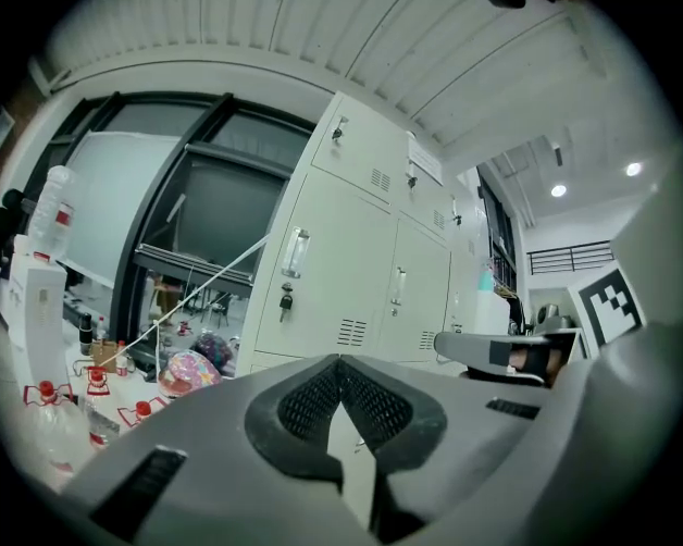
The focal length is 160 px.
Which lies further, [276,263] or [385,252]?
[385,252]

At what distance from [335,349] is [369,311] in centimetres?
12.2

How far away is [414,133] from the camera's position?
4.107ft

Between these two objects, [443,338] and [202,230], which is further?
[202,230]

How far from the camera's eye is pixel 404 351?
0.438 metres

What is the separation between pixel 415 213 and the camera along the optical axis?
1.671ft

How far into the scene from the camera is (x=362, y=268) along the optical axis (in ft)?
1.309

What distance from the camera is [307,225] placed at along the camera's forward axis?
0.349m

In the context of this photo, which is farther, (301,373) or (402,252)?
(402,252)

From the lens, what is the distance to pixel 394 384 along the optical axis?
0.224 ft

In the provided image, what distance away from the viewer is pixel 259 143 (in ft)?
3.527

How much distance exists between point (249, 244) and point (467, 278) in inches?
47.64

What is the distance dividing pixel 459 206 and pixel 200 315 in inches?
68.54

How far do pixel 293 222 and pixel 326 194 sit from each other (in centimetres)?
11.5

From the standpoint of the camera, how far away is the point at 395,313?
0.432 m

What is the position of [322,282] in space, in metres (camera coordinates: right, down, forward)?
(-0.041, 0.020, 0.353)

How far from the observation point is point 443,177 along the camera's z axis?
0.637 meters

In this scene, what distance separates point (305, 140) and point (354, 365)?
1743 millimetres

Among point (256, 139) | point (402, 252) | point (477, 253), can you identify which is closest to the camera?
point (402, 252)

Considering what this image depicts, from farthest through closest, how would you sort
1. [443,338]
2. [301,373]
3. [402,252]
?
[402,252] → [443,338] → [301,373]

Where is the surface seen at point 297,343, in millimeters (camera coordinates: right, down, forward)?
(-91, 146, 318)

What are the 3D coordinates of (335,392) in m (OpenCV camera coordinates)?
(-0.004, 0.081, 0.096)

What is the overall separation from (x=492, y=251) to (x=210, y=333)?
4.495 m
